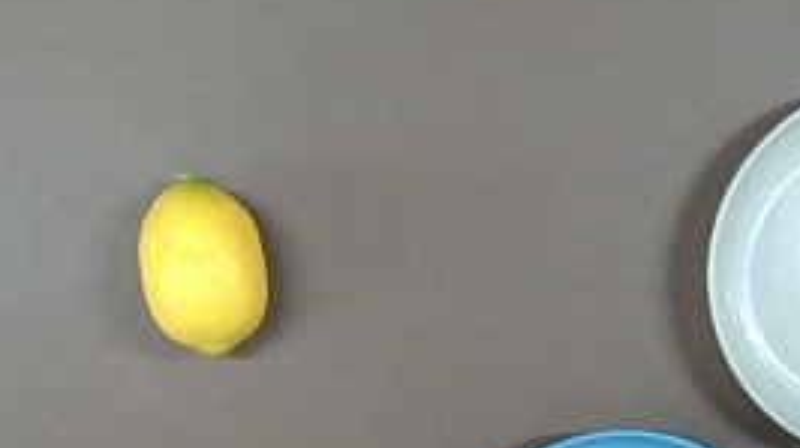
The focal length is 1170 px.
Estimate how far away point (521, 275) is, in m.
0.628
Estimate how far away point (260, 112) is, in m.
0.618
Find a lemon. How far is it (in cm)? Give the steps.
Location: (200, 251)
Endpoints: (203, 178), (203, 353)
Apparent size = 353 - 178 = 175 px
Physical size ≈ 8.5 cm
Distance = focal length · physical size / apparent size = 1170 · 8.5 / 175 = 56.8 cm
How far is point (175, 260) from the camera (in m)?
0.555
